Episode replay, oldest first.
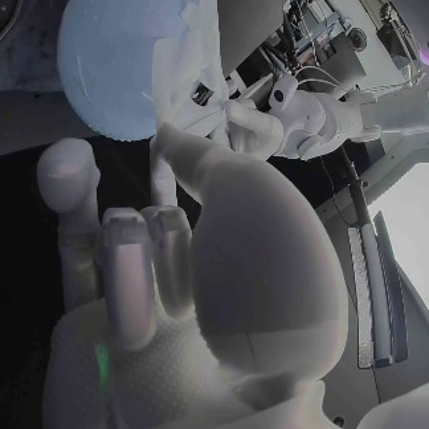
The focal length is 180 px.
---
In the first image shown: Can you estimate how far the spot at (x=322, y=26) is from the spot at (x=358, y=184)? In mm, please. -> approx 1058 mm
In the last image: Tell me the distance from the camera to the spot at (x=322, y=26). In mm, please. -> It's roughly 857 mm from the lens.
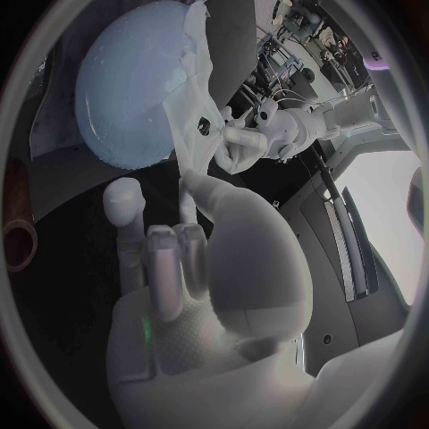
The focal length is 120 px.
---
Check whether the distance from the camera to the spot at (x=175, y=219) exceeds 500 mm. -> yes
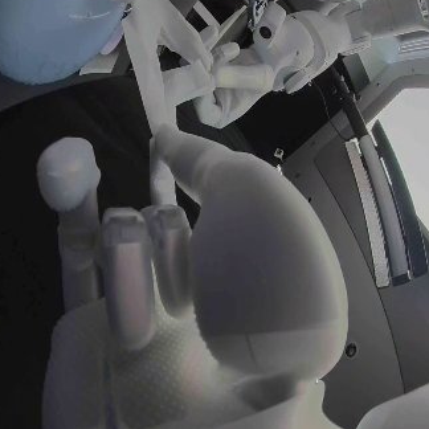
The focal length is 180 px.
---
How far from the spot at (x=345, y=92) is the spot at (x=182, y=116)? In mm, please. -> About 1199 mm apart.
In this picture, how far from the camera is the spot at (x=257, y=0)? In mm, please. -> Somewhere near 833 mm.
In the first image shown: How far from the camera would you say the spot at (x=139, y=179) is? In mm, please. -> It's about 832 mm away.
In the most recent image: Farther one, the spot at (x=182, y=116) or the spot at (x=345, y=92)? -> Farther: the spot at (x=182, y=116)
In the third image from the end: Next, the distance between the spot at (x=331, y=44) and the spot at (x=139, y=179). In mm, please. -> They're about 1567 mm apart.
